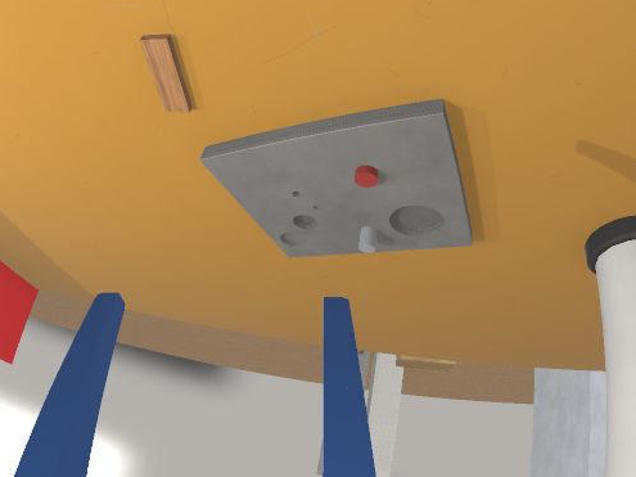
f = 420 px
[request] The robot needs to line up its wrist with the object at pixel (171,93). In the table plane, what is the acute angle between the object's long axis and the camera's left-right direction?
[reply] 90°
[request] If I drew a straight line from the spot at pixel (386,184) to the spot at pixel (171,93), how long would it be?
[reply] 7 inches
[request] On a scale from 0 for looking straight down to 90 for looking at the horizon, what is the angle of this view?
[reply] 60°
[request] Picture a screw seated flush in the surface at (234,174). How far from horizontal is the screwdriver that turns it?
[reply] 90°
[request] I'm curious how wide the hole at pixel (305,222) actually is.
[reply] 1 inch
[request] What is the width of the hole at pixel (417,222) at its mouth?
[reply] 2 inches
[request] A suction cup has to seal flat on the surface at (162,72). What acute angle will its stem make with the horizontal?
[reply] 90°
